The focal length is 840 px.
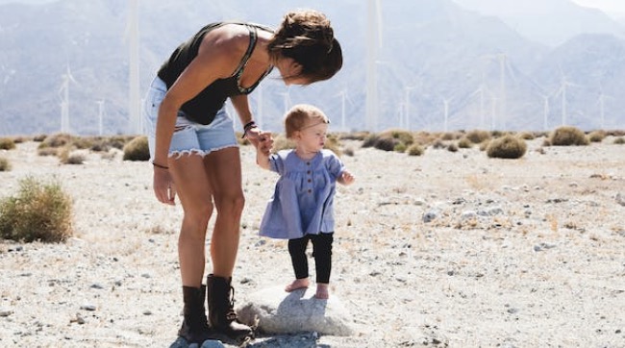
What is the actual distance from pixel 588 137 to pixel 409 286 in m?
28.9

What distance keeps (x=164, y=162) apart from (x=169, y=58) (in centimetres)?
67

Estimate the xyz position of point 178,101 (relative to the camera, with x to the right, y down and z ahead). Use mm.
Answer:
(-670, -363, 4219)

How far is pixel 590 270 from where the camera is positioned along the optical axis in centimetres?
712

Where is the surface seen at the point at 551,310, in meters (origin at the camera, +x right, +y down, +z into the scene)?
(1.62, 0.93, 5.73)

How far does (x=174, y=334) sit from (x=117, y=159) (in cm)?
2122

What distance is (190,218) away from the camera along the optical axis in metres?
4.59

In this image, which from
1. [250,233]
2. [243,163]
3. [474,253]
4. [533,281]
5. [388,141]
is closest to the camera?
[533,281]

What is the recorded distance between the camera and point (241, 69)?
4.27 m

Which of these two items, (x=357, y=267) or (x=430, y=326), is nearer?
(x=430, y=326)

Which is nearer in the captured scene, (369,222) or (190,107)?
(190,107)

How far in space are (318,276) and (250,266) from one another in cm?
237

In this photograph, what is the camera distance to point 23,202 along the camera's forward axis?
866 centimetres

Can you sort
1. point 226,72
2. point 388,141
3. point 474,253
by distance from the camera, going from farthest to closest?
1. point 388,141
2. point 474,253
3. point 226,72

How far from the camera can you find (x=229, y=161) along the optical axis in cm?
472

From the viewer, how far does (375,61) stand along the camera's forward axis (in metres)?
58.1

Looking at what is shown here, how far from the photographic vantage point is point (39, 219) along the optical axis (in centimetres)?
855

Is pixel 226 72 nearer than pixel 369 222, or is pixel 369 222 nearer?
pixel 226 72

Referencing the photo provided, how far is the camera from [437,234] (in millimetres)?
9109

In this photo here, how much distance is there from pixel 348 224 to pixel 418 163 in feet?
38.1

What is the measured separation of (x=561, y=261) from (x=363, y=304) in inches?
99.0

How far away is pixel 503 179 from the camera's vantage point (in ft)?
51.2

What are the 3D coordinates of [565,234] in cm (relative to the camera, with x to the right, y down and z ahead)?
(269, 64, 898)
